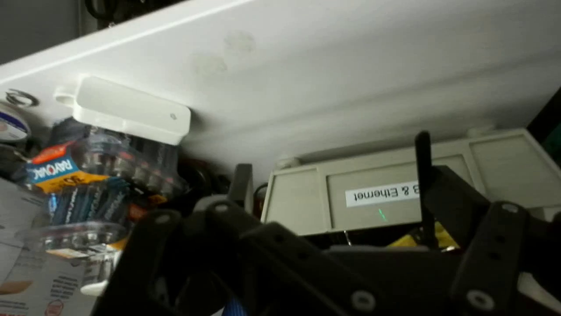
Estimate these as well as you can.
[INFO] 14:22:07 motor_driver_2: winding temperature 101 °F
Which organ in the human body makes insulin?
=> The pancreas.
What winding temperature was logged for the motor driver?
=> The logged winding temperature was 101 °F.
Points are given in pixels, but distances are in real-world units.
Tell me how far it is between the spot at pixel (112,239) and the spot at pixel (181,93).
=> about 4.4 inches
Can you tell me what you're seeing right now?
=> I see the inside of a cluttered drawer or shelf with packs of batteries, a white plastic object and a labelled grey box, with dark gripper parts in front.
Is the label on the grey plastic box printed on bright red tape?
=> No, the label is white.
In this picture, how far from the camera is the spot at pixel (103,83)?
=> about 8.7 inches
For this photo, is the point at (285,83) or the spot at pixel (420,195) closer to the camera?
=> the spot at pixel (420,195)
